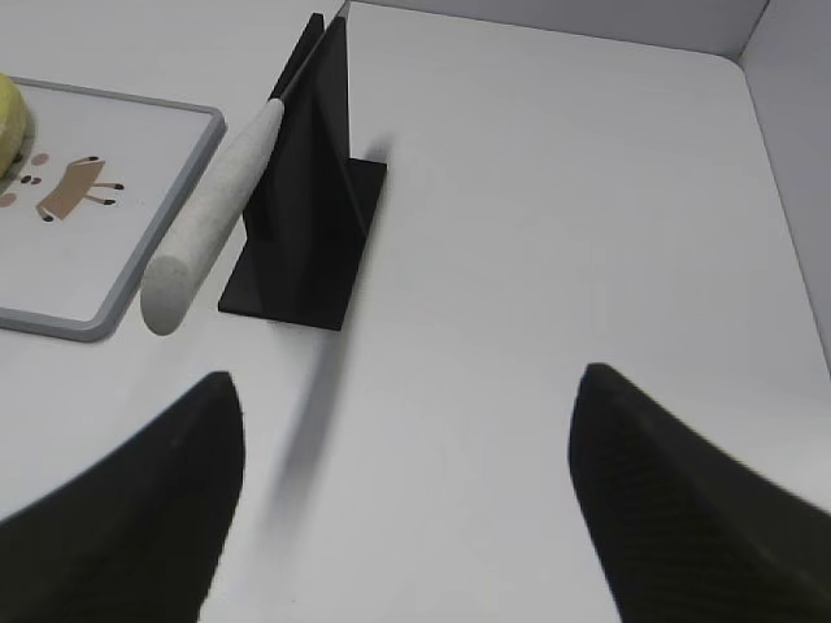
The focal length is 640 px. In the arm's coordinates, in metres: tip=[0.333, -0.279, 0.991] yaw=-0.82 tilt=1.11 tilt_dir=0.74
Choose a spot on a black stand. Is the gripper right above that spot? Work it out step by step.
Black stand: at (309, 210)
Where the gripper would land: below the picture
Error right in the picture ~ -0.055 m
Error up in the picture ~ 0.229 m
Picture right, in the arm's axes = (cos(yaw), sin(yaw)) = (cos(-0.82), sin(-0.82)) = (0.682, -0.731)
Picture up, in the arm's axes = (-sin(yaw), cos(yaw)) = (0.731, 0.682)
Move = error right * picture right + error up * picture up = -0.055 * (0.682, -0.731) + 0.229 * (0.731, 0.682) = (0.130, 0.196) m
Goal = tip + move = (0.333, -0.279) + (0.130, 0.196) = (0.463, -0.083) m
Length of the move = sqrt(0.130**2 + 0.196**2) = 0.235 m
Lined up (within 0.02 m)? 0.235 >= 0.02, so no
